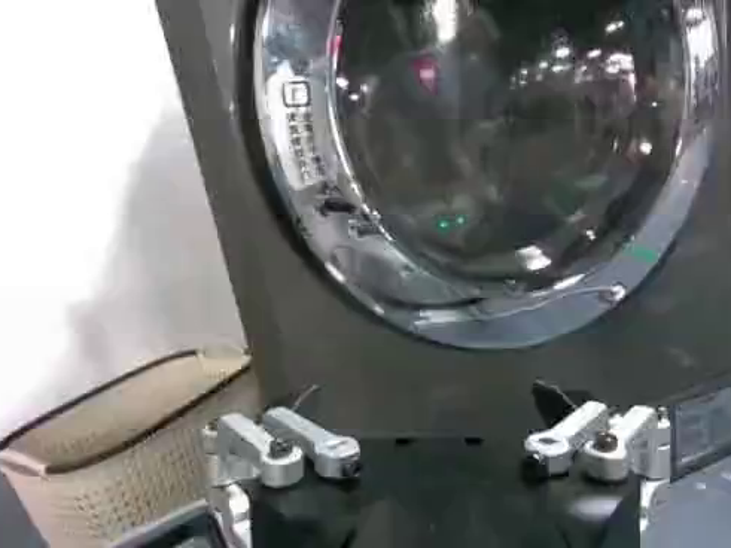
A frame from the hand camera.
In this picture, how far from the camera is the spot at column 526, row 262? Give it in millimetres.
568
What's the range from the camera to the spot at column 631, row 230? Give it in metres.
0.558
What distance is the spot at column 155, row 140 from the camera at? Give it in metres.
1.290
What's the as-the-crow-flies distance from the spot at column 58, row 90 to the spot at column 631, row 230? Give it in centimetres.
129.5
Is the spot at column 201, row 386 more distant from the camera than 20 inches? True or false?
true
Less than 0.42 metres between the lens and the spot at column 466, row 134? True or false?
false
